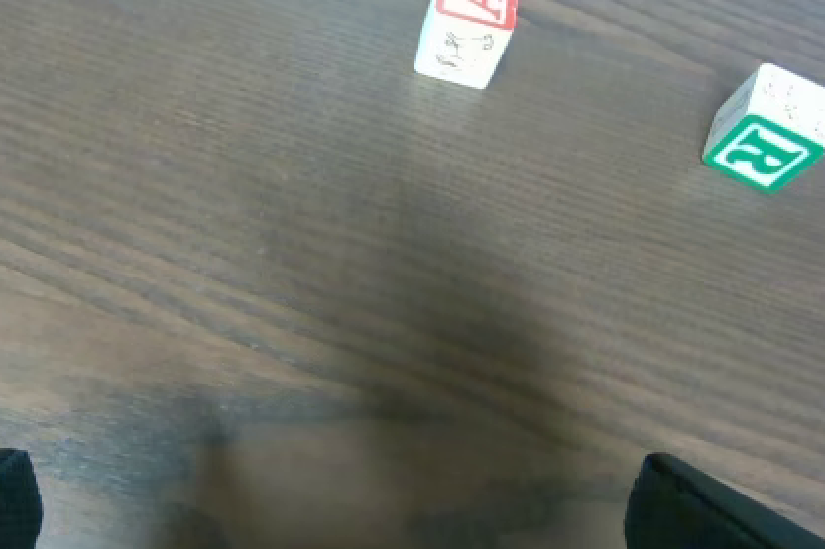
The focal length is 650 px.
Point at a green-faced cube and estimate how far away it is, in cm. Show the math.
Pixel: (774, 119)
Opposite edges: (747, 183), (798, 76)
Size in the image = sqrt((798 - 747)^2 + (183 - 76)^2) = 119 px
Actual size ≈ 4.2 cm
Distance = focal length * actual size / size in the image = 650 * 4.2 / 119 = 22.9 cm
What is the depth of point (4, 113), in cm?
22.1
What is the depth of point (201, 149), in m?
0.22
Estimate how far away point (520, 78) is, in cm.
26.2
